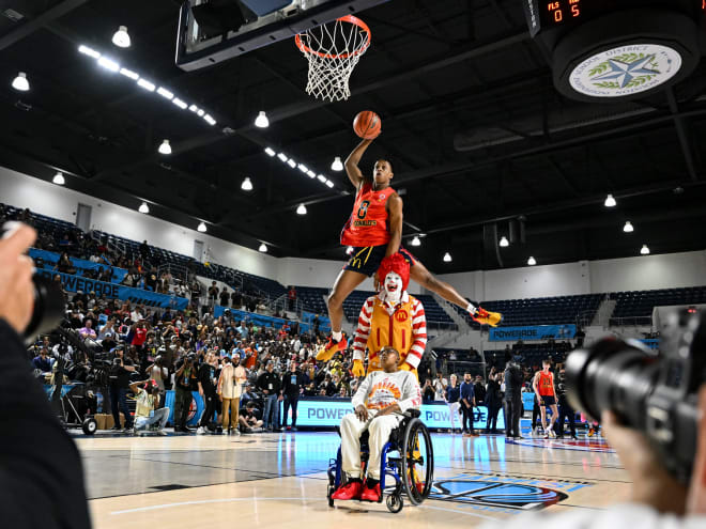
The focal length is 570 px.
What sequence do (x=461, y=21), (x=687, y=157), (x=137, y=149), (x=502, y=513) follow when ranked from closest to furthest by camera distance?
(x=502, y=513), (x=461, y=21), (x=687, y=157), (x=137, y=149)

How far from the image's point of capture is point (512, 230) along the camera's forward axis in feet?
69.9

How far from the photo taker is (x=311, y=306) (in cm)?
2827

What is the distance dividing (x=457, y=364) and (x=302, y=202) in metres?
8.87

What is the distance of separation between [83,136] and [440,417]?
14911 millimetres

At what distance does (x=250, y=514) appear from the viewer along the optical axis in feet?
11.7

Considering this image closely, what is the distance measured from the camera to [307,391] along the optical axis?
15500 mm

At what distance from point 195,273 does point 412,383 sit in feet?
64.8

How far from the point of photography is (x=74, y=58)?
595 inches

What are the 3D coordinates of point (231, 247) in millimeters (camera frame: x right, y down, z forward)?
(-5797, -817, 27234)

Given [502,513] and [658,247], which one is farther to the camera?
[658,247]

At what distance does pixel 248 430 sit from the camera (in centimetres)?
1276

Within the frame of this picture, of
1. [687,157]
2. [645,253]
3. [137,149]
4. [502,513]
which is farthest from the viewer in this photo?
[645,253]

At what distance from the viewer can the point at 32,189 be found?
63.3 feet

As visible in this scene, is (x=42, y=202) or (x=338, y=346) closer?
(x=338, y=346)

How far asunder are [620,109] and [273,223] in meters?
18.0

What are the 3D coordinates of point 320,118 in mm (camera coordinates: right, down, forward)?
(-1009, -4533, 17641)

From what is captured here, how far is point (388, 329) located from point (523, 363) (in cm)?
2088

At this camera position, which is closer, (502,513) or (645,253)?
(502,513)

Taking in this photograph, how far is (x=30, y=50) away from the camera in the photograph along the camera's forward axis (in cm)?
1488

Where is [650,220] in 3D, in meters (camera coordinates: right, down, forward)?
(12.94, -1.91, 24.78)

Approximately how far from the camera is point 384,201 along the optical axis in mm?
5035

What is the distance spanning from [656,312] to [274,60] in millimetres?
19317
